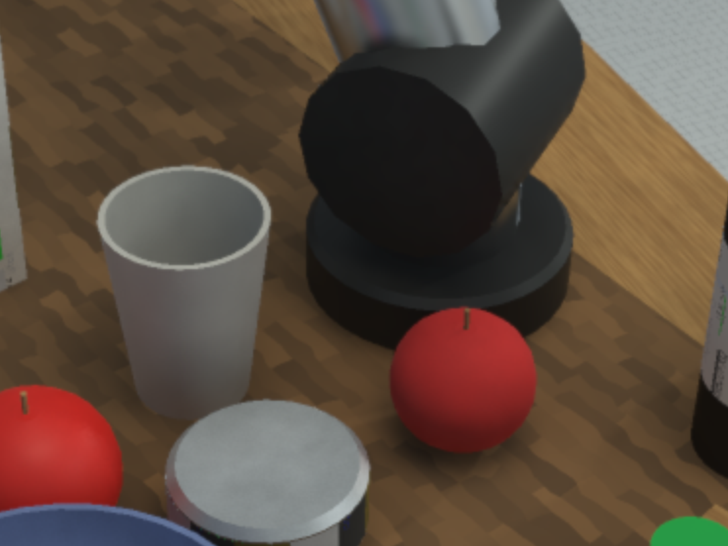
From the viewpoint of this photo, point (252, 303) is 34.7in away.
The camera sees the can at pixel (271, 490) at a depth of 32.6in.
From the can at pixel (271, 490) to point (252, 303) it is 3.7in.
